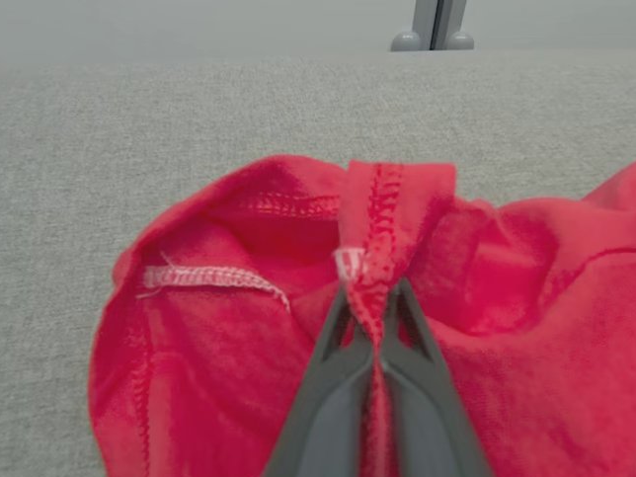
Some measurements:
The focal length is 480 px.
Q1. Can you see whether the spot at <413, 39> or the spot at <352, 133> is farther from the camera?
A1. The spot at <413, 39>

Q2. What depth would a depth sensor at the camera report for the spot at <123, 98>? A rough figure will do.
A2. 0.27 metres

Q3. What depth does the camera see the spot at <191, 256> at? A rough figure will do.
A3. 0.14 metres

